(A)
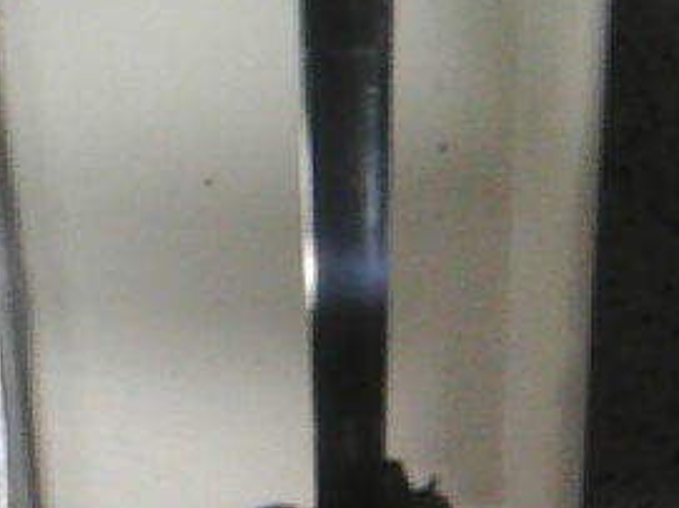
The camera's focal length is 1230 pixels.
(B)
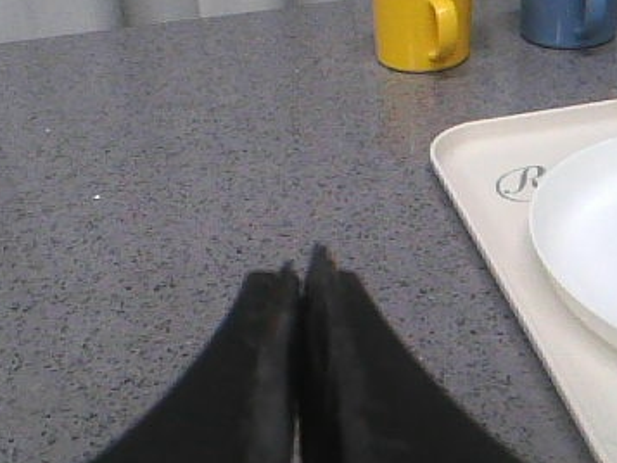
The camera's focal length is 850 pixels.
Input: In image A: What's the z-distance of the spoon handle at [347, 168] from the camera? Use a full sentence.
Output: The spoon handle at [347, 168] is at a depth of 9.3 centimetres.
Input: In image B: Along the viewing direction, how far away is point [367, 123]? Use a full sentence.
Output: Point [367, 123] is at a depth of 53.1 centimetres.
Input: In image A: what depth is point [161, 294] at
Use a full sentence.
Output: Point [161, 294] appears at a camera distance of 15.5 centimetres.
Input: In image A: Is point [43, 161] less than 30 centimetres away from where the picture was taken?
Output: Yes.
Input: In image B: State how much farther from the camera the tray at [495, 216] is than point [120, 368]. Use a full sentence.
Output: The depth of the tray at [495, 216] minus the depth of point [120, 368] comes out to 6.4 centimetres.
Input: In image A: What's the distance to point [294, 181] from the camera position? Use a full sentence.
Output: The distance between the lens and point [294, 181] is 15.0 centimetres.
